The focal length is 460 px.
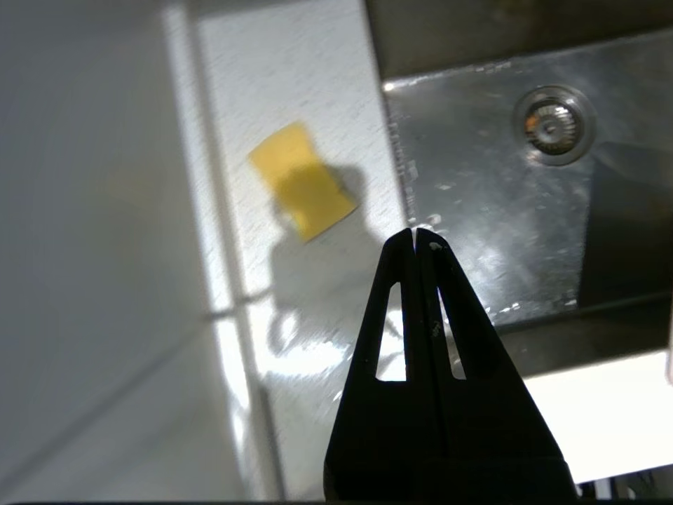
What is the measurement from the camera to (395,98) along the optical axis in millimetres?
647

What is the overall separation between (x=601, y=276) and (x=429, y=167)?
285 millimetres

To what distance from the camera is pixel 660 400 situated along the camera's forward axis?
380 mm

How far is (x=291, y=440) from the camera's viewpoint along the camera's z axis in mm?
409

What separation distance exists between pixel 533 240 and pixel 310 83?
14.86 inches

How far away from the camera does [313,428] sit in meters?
0.408

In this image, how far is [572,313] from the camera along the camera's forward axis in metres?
0.594

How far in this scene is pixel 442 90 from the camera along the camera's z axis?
654 millimetres

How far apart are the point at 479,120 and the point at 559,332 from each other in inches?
12.53

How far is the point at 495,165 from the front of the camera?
641 millimetres

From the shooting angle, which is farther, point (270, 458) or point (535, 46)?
point (535, 46)

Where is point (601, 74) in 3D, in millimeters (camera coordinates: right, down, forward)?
(388, -262, 639)

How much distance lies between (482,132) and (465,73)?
0.300 ft

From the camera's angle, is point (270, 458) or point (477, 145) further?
point (477, 145)

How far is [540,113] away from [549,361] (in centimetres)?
38.8

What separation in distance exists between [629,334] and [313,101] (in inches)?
16.07

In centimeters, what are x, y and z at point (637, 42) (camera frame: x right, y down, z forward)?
(44.4, -31.1, 63.6)

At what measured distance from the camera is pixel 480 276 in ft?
2.035

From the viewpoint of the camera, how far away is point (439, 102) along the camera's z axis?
652 mm

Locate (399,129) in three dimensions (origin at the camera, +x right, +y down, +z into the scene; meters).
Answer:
(0.089, -0.173, 0.642)
